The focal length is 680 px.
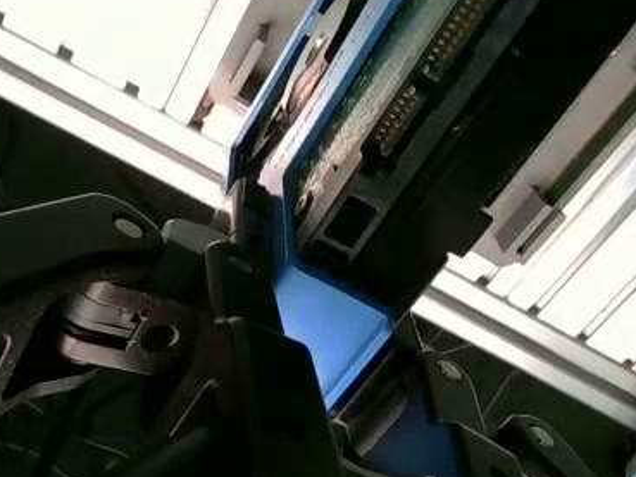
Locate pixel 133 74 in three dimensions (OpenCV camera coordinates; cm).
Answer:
(-10.1, -9.0, 37.4)

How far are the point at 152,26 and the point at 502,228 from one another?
0.735 ft

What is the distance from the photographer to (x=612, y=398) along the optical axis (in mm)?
477

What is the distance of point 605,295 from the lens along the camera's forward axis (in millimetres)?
443

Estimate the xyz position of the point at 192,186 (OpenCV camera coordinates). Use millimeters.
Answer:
(-74, -30, 402)

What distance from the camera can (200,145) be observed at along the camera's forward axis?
1.290 feet

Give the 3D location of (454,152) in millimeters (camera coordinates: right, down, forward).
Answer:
(23, -15, 122)

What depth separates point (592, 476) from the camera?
0.118 meters

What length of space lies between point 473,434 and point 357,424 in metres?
0.030

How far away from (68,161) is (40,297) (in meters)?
1.247

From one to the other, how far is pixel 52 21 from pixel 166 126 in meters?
0.080

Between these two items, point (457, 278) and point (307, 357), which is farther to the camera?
point (457, 278)

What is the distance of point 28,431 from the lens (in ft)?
4.907

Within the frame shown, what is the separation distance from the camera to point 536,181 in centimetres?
39.7

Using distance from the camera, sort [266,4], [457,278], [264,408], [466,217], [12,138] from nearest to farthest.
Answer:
[264,408], [466,217], [266,4], [457,278], [12,138]

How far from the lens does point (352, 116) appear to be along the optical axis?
5.69 inches

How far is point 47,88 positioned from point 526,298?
31.4cm

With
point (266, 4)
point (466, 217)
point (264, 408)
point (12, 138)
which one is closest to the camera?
point (264, 408)

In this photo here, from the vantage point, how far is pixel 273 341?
0.315 feet

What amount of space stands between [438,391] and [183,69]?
296 millimetres

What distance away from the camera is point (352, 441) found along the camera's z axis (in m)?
0.127

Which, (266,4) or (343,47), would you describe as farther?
(266,4)

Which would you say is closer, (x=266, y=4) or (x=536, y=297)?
(x=266, y=4)
